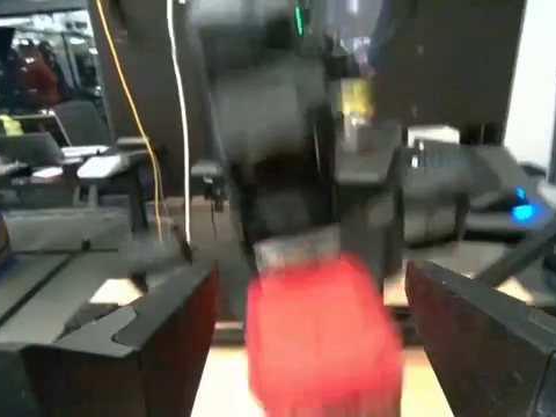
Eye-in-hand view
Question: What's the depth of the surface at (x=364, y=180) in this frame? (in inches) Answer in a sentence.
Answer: The surface at (x=364, y=180) appears at a camera distance of 28.2 in.

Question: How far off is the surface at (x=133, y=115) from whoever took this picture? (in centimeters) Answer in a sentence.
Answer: The distance from the camera to the surface at (x=133, y=115) is 258.3 cm.

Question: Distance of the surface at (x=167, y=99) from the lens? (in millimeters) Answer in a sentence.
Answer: The distance from the camera to the surface at (x=167, y=99) is 2460 mm.

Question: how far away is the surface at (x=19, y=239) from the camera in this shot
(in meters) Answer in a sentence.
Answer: In this image, the depth of the surface at (x=19, y=239) is roughly 2.881 m.

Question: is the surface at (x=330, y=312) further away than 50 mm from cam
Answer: yes

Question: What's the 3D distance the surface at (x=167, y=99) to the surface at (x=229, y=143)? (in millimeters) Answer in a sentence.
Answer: The Euclidean distance from the surface at (x=167, y=99) to the surface at (x=229, y=143) measures 2498 mm.

